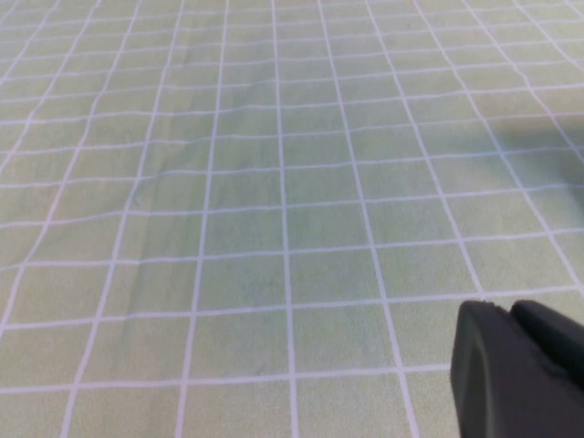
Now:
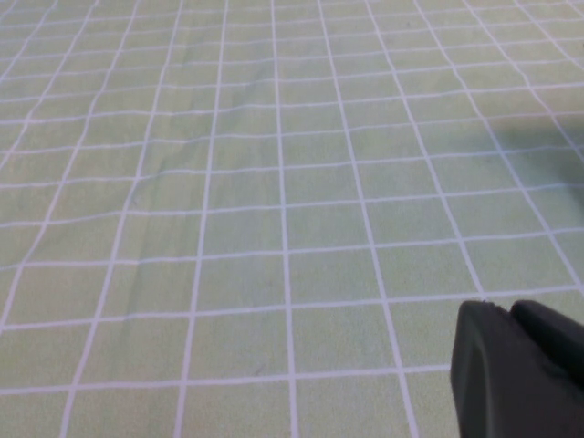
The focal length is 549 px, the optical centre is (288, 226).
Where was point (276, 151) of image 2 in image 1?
[276, 152]
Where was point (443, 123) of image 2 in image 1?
[444, 124]
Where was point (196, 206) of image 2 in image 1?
[197, 206]
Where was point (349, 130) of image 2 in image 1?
[350, 130]
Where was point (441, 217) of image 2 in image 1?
[441, 218]
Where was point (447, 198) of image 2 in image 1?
[447, 199]
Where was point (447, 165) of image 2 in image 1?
[447, 166]
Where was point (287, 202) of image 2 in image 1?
[288, 202]
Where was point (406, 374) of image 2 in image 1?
[406, 373]
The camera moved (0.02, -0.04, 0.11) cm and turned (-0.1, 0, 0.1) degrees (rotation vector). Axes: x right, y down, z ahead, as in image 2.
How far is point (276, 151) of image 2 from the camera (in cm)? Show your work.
Same point in image 1: (276, 152)
Lens distortion: small
With the camera's turn undone = (276, 152) rotated by (0.1, 0, -0.1) degrees = (276, 151)
Shift in x = 276 - 276 = 0 px, too small to triangulate
Estimated depth ≈ 38.0 cm
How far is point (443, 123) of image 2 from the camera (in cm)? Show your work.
Same point in image 1: (444, 124)
Lens distortion: small
With the camera's turn undone = (444, 124) rotated by (0.1, 0, -0.1) degrees = (444, 123)
Shift in x = 444 - 443 = 1 px, too small to triangulate
Estimated depth ≈ 39.5 cm
